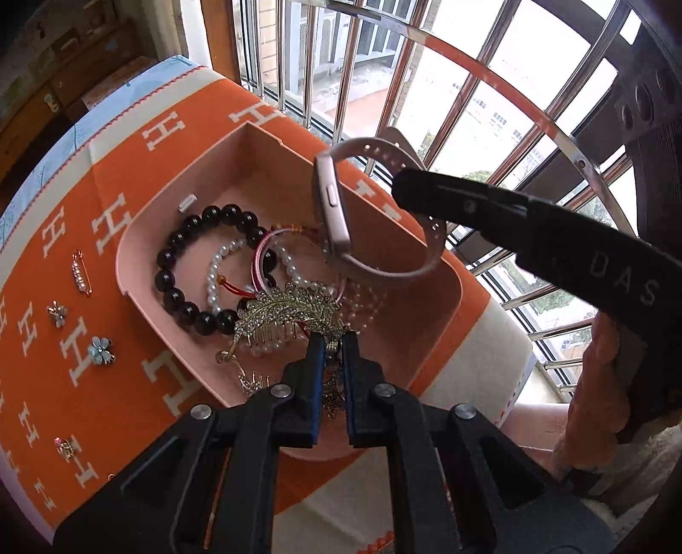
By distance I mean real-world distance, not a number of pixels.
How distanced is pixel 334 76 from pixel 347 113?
77.4 cm

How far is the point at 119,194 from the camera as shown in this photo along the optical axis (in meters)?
0.179

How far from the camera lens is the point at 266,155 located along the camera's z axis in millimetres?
168

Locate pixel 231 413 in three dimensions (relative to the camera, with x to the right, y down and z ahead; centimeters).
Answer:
(-3.3, 4.7, 7.0)

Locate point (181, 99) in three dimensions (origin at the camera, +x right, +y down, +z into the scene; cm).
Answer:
(-18.3, -20.2, 22.7)

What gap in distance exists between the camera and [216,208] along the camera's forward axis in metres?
0.166

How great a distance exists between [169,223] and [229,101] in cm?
17.0

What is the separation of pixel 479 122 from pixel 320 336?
39.8 centimetres

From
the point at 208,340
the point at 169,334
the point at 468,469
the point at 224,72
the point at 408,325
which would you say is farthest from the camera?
the point at 224,72

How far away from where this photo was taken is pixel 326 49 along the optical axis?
958 millimetres

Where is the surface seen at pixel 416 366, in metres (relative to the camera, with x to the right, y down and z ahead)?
(0.041, 0.050, 0.120)

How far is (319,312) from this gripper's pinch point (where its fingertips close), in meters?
0.015

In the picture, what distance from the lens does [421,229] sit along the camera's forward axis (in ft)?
0.634

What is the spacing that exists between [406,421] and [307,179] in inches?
5.65

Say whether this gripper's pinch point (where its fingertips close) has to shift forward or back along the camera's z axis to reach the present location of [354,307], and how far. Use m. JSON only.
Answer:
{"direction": "forward", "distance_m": 0.032}

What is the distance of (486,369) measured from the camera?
0.161m

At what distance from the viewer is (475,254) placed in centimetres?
54.7

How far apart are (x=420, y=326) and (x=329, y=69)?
1.357 m

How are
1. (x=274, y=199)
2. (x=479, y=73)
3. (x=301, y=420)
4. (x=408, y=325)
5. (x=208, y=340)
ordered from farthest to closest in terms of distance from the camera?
(x=479, y=73) → (x=274, y=199) → (x=408, y=325) → (x=208, y=340) → (x=301, y=420)

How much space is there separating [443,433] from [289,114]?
822mm

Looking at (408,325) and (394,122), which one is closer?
(408,325)

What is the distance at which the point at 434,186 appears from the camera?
95 millimetres

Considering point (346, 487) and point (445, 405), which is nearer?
point (346, 487)

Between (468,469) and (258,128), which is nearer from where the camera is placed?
(468,469)

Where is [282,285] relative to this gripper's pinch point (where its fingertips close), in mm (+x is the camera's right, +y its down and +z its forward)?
(-33, -23, 36)

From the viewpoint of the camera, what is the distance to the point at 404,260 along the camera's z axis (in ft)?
0.512

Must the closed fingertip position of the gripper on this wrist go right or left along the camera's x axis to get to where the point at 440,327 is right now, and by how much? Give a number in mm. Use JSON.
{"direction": "right", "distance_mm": 57}
